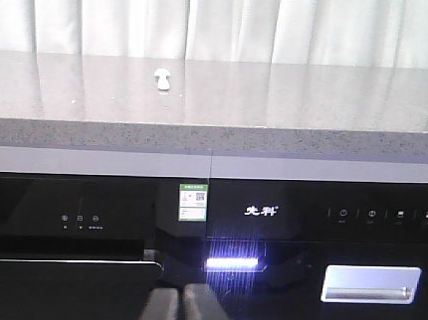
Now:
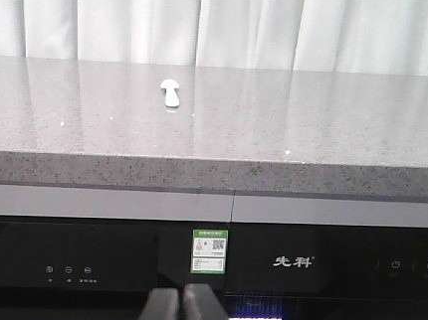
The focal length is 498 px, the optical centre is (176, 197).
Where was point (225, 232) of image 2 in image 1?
[205, 186]
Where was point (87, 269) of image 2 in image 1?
[95, 218]
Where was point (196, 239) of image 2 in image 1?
[182, 191]
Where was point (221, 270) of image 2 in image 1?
[203, 218]
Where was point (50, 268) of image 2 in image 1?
[65, 217]
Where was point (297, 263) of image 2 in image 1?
[263, 212]
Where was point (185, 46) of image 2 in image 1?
[176, 42]
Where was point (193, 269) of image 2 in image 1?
[180, 217]
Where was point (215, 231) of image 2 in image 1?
[197, 185]
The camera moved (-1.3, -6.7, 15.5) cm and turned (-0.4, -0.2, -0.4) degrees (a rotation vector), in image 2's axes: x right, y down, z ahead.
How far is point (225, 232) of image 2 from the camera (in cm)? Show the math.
In image 1: (205, 186)
Lens distortion: small
Corrected for the turn = (205, 186) rotated by (0.4, 0.2, 0.4) degrees = (207, 183)
Shift in y = 183 − 232 = -49 px
Pixels from centre = 183 − 197 = -14 px
Depth = (focal length × move down − pixels from centre × move ahead) ÷ shift = (498 × (-6.7) − (-14) × 15.5) ÷ (-49) = (-3336.6 − (-217)) ÷ (-49) = -3119.6 ÷ (-49) = 63.7 cm
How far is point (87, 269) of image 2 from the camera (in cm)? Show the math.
In image 1: (95, 218)
Lens distortion: small
Corrected for the turn = (95, 218) rotated by (0.4, 0.2, 0.4) degrees = (97, 214)
Shift in y = 214 − 269 = -55 px
Pixels from centre = 214 − 197 = 17 px
Depth = (focal length × move down − pixels from centre × move ahead) ÷ shift = (498 × (-6.7) − 17 × 15.5) ÷ (-55) = (-3336.6 − 263.5) ÷ (-55) = -3600.1 ÷ (-55) = 65.5 cm
